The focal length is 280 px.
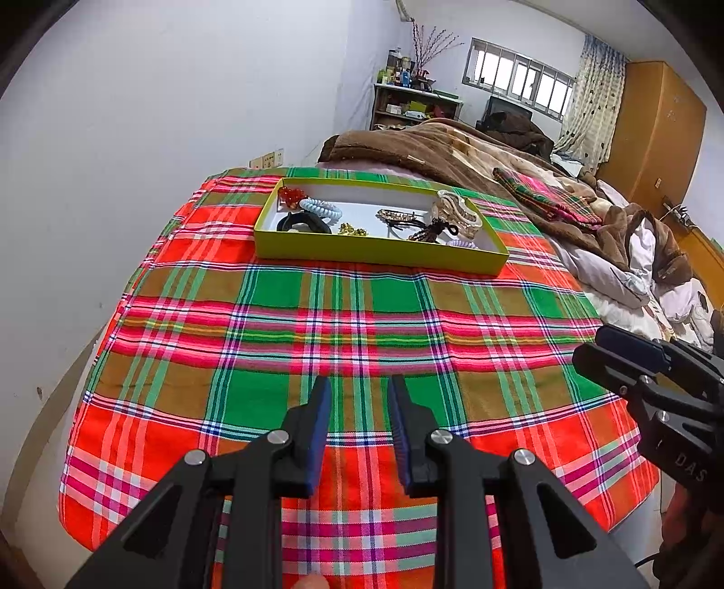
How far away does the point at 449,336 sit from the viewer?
229 mm

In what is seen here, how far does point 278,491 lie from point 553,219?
82.7 centimetres

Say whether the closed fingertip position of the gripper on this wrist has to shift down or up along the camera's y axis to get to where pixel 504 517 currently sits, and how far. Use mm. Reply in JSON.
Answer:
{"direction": "down", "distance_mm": 23}

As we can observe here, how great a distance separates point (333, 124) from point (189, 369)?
184.1 cm

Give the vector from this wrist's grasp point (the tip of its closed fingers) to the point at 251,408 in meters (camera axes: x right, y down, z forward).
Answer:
(-0.070, 0.029, 0.036)

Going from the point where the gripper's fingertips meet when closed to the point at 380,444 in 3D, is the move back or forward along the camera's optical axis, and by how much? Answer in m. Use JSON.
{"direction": "forward", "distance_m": 0.030}

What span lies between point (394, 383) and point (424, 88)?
2.49m

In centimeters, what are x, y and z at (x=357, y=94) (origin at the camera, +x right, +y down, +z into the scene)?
(0.0, -158.6, 157.8)

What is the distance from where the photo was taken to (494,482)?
63 millimetres

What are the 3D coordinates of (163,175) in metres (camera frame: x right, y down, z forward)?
(-0.640, -0.451, 0.669)

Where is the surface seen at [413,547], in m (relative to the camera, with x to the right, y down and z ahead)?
(0.033, 0.136, 0.116)

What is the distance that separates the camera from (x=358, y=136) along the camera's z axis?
0.57 m

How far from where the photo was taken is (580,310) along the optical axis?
281 millimetres

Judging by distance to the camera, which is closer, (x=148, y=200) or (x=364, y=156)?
(x=364, y=156)

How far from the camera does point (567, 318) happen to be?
0.27 m

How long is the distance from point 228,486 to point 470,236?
13.85 inches

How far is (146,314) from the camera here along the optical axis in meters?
0.20

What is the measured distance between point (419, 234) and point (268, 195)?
0.23 meters

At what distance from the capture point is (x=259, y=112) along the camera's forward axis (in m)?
0.93

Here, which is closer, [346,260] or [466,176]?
[346,260]

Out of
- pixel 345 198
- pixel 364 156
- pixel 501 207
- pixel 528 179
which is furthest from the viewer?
pixel 528 179

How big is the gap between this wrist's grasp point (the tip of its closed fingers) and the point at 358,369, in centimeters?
7.0

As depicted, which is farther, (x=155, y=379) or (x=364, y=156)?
(x=364, y=156)

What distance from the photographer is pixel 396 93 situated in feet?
6.05

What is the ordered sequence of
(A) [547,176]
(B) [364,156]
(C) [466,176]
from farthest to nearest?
(A) [547,176]
(C) [466,176]
(B) [364,156]

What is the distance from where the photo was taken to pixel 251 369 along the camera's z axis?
18.8cm

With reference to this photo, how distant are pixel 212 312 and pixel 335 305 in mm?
108
